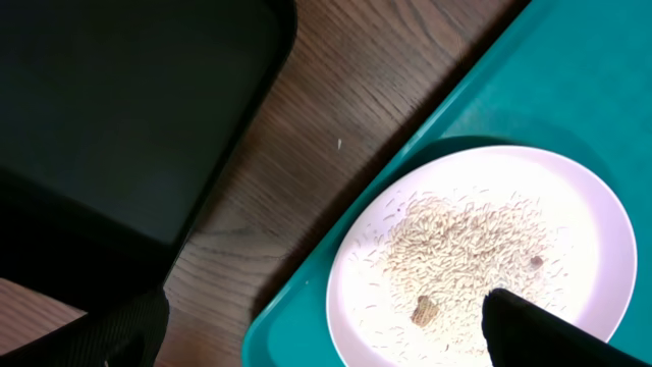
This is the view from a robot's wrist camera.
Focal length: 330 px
The distance separating the bowl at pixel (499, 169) from the fingertips is 0.138 m.
